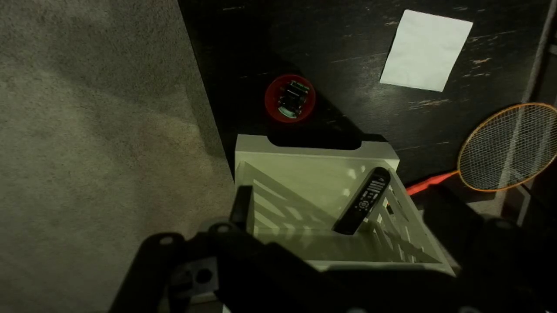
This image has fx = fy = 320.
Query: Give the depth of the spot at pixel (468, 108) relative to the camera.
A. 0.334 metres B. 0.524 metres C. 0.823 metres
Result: C
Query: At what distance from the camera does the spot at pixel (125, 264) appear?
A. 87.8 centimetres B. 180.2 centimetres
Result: B
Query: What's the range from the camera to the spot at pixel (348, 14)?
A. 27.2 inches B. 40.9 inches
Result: A
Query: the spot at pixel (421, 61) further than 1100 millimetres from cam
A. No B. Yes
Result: A
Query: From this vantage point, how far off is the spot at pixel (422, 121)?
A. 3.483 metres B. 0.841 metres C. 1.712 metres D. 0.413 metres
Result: B
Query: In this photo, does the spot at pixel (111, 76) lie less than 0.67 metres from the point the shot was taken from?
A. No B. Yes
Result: A
